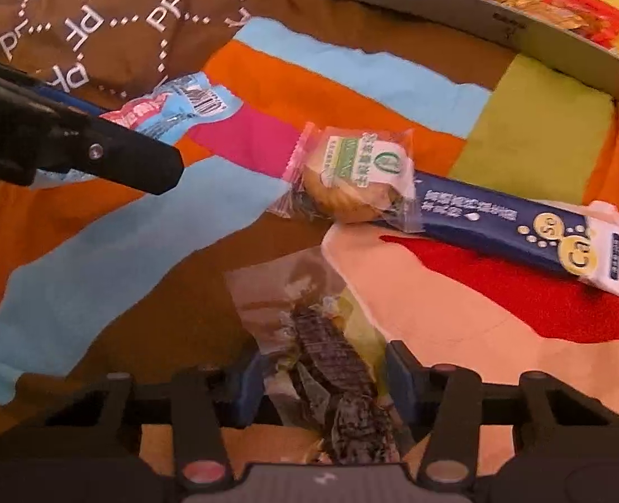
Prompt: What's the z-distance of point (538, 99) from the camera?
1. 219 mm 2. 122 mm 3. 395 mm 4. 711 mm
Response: 1

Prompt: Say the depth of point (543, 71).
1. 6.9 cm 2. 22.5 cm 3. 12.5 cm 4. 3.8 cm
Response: 2

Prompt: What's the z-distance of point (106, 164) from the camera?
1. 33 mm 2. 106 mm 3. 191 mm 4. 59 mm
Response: 2

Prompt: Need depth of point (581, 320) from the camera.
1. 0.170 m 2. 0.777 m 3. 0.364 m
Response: 1

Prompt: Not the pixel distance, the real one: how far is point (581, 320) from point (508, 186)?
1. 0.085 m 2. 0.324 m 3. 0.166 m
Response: 1

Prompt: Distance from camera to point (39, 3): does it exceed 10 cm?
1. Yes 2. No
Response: 1

